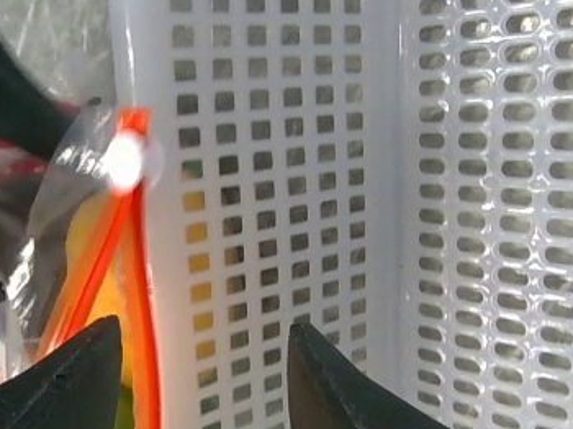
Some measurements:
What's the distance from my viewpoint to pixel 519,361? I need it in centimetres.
Seen from the camera, pixel 519,361 lies at a depth of 23.9 cm.

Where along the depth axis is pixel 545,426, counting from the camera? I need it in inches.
Seen from the camera, pixel 545,426 lies at a depth of 9.3 in.

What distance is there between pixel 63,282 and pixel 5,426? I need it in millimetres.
The direct distance between pixel 63,282 and pixel 5,426 works out to 103 mm.

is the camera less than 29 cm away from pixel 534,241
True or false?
true

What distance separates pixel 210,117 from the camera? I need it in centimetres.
Pixel 210,117 is at a depth of 21.2 cm.

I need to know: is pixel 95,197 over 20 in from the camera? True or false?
false

